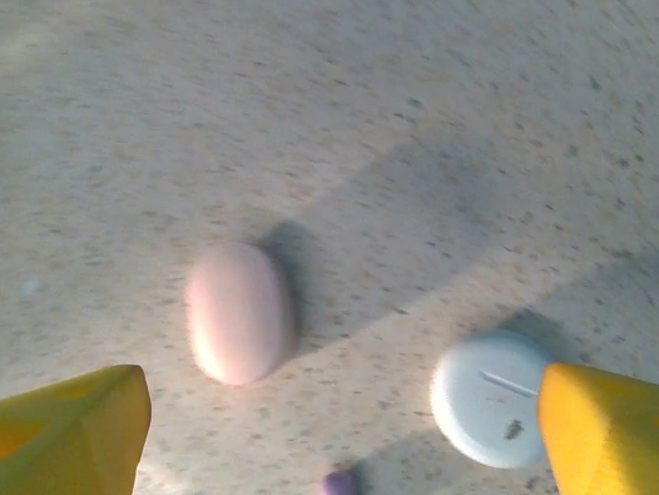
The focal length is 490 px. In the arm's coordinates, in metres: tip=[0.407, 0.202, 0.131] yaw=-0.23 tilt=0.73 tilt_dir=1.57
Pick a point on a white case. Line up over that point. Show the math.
White case: at (489, 399)
Where the gripper would land: (398, 358)
Offset right in the image: about 0.035 m
Offset up in the image: about -0.013 m
Image right, in the arm's axes = (cos(yaw), sin(yaw)) = (cos(-0.23), sin(-0.23)) = (0.974, -0.228)
Image up, in the arm's axes = (-sin(yaw), cos(yaw)) = (0.228, 0.974)
Move = offset right * image right + offset up * image up = 0.035 * (0.974, -0.228) + (-0.013) * (0.228, 0.974) = (0.031, -0.021) m
Target = tip + move = (0.407, 0.202) + (0.031, -0.021) = (0.438, 0.181) m
Distance to move = sqrt(0.031^2 + (-0.021)^2) = 0.037 m
Lined up to begin with (within 0.02 m)? 0.037 >= 0.02, so no
